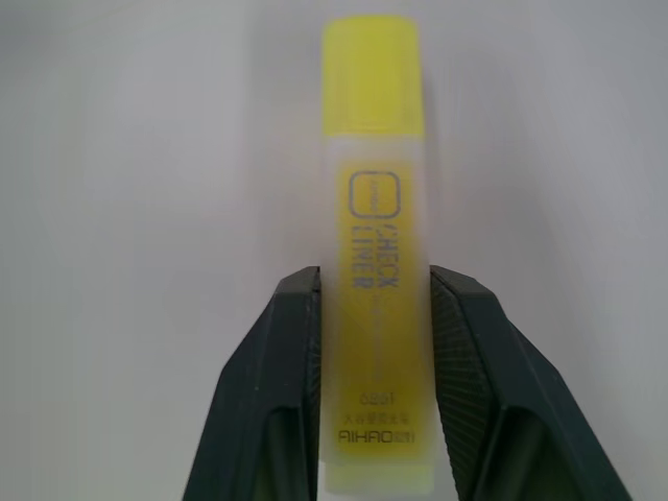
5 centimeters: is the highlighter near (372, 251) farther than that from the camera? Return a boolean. true
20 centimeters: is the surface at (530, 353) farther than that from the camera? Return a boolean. false
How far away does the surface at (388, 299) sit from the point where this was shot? about 8.4 centimeters
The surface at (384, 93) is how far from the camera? about 9.2 centimeters
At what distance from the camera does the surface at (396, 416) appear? about 8.2 centimeters
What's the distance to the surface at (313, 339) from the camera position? about 6.9 centimeters
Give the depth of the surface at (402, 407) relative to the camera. about 8.3 centimeters
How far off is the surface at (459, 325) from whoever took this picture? about 7.0 centimeters
